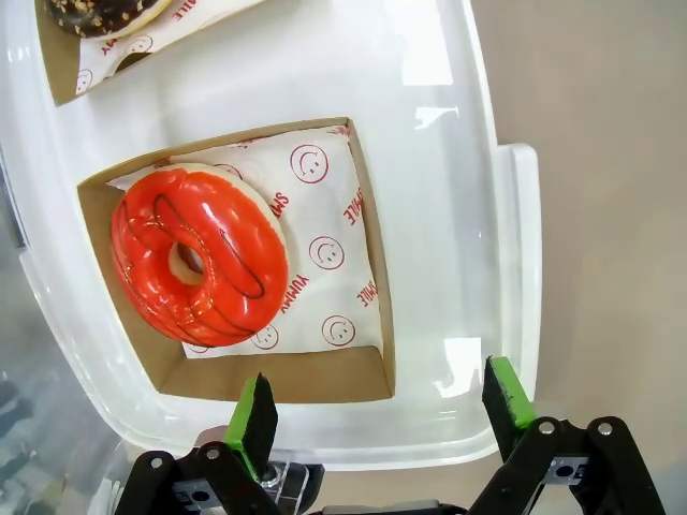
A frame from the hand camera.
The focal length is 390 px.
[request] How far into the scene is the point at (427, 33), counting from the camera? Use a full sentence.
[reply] The distance from the camera to the point at (427, 33) comes out to 14.2 centimetres.
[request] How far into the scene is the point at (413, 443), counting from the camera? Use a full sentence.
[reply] The distance between the lens and the point at (413, 443) is 22.5 centimetres.
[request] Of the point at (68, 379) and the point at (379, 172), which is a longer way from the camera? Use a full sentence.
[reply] Seen from the camera, of the point at (68, 379) and the point at (379, 172) the further one is the point at (68, 379).
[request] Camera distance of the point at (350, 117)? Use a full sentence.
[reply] The range from the camera to the point at (350, 117) is 16.3 centimetres.
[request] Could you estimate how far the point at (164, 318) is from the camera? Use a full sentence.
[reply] From where the picture was taken, the point at (164, 318) is about 17.6 centimetres away.
